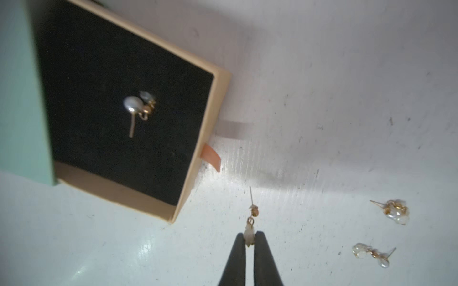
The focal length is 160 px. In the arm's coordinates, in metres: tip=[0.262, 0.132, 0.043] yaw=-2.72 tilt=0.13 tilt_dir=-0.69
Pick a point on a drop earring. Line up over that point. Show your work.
Drop earring: at (250, 217)
Spot straight below the gripper: (242, 202)
Gap right in the picture: about 0.006 m
Gap up in the picture: about -0.010 m
Picture right, in the arm's axes = (cos(yaw), sin(yaw)) = (cos(-2.72), sin(-2.72)) = (-0.912, -0.409)
Picture up, in the arm's axes = (-sin(yaw), cos(yaw)) = (0.409, -0.912)
Move = gap right * picture right + gap up * picture up = 0.006 * (-0.912, -0.409) + (-0.010) * (0.409, -0.912) = (-0.010, 0.007) m
Goal = tip + move = (0.262, 0.132) + (-0.010, 0.007) = (0.252, 0.139) m
Distance to move = sqrt((-0.010)^2 + 0.007^2) = 0.012 m
Lined up before the move (within 0.02 m)? 0.012 < 0.02, so yes
